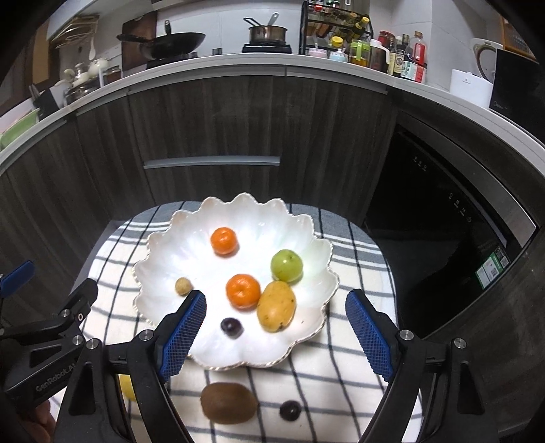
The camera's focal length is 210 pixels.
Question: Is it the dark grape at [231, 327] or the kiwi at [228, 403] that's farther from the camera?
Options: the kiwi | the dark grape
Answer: the dark grape

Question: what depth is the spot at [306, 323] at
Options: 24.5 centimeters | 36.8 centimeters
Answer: 24.5 centimeters

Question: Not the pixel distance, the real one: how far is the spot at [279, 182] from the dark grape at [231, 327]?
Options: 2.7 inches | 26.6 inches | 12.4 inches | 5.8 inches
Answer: 26.6 inches

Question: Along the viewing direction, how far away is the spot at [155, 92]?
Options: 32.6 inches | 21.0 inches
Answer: 21.0 inches

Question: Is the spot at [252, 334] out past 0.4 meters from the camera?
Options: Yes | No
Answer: No

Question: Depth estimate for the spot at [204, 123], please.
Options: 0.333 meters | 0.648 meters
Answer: 0.648 meters

